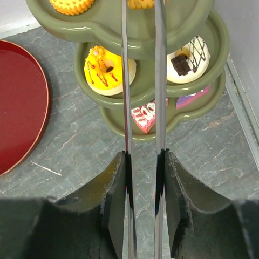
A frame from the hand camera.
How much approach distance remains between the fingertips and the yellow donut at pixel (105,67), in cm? Roughly 17.4 centimeters.
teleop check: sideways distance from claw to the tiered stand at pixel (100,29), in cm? Something like 4.1 centimeters to the left.
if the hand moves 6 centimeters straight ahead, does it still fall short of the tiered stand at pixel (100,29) yes
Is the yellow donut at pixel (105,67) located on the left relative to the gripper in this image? yes
